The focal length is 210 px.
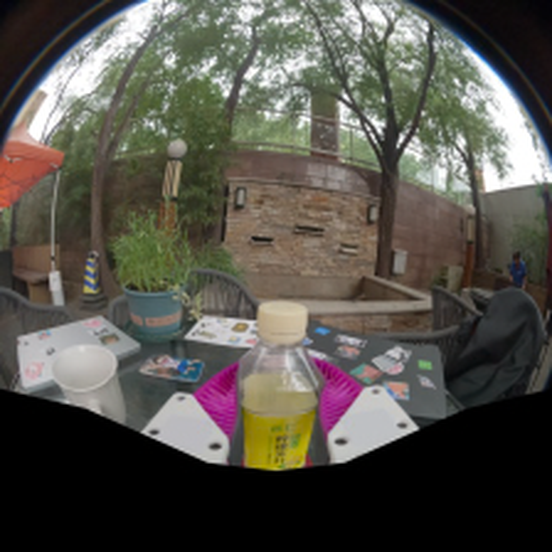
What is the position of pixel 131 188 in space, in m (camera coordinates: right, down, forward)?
(-2.133, -1.265, 2.420)

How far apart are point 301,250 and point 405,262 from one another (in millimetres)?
1779

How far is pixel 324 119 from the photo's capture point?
2.905 m

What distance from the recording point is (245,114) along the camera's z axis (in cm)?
277.1

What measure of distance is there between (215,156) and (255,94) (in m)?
1.505

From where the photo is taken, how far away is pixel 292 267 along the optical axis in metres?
3.265

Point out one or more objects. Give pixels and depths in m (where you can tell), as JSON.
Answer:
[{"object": "worktop", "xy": [225, 358]}, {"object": "bottle", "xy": [279, 395]}, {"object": "potted green plant", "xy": [154, 267]}, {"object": "brick wall", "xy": [309, 223], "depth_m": 3.203}]

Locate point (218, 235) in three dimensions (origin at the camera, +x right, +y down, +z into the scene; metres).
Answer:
(-0.872, -0.581, 3.054)

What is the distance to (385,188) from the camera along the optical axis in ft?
10.124

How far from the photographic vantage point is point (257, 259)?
10.533 feet

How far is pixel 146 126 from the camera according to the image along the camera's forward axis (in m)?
2.187

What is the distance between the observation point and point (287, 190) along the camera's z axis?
310.8cm

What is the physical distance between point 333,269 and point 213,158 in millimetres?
2481

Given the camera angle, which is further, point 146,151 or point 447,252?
point 447,252

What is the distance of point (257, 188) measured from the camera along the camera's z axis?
306.6 centimetres

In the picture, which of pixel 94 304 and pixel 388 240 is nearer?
pixel 94 304

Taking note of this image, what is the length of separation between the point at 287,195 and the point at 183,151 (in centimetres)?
166.0

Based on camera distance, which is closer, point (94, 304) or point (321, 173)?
point (94, 304)
